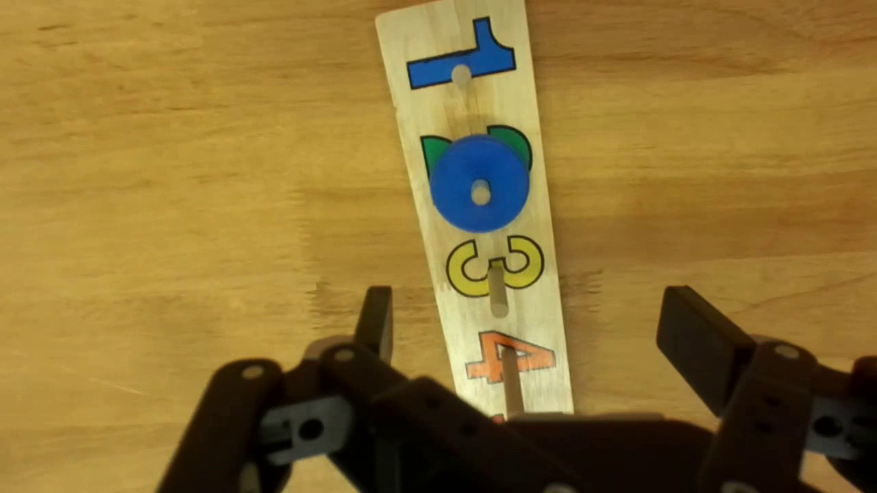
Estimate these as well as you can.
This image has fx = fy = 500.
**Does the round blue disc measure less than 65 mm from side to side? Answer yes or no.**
Yes

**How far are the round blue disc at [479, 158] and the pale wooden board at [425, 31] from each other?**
51 mm

